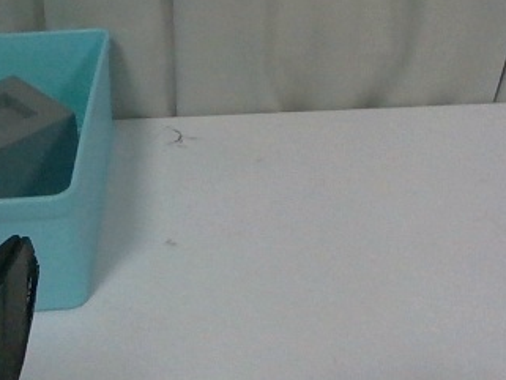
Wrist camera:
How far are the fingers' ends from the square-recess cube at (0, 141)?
About 37.8cm.
